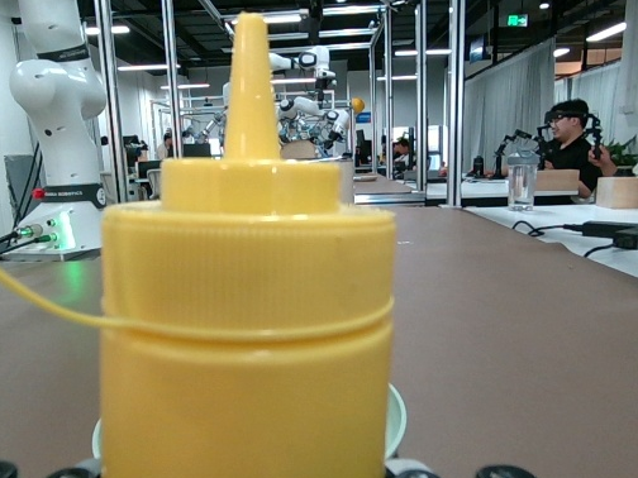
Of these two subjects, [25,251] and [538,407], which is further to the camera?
[25,251]

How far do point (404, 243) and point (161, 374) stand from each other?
0.977 m

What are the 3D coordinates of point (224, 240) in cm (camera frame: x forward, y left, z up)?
(8.0, 1.6, 0.0)

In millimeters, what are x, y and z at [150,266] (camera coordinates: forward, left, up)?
(82, 29, -5)

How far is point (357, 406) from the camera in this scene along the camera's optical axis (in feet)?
0.302

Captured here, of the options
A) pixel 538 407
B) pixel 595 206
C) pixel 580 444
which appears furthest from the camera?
pixel 595 206

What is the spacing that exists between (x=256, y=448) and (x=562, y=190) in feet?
7.944

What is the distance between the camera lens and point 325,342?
8.7 cm

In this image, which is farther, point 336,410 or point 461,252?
point 461,252

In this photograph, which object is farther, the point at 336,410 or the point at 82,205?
the point at 82,205

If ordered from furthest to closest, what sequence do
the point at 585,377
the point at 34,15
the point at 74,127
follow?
the point at 74,127 > the point at 34,15 > the point at 585,377

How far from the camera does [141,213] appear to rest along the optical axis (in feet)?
0.274

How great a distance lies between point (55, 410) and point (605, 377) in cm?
44.9

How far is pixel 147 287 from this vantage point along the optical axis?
0.271ft

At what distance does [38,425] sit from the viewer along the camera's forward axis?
0.349m

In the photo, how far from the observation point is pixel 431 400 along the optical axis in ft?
1.244

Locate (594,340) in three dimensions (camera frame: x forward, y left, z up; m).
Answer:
(0.492, -0.273, -0.101)

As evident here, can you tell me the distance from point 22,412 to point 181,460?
0.367 meters

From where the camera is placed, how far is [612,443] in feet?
1.047

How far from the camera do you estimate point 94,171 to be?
104.0 centimetres

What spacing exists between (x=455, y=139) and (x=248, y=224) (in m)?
1.743

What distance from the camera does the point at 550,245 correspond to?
0.976 meters
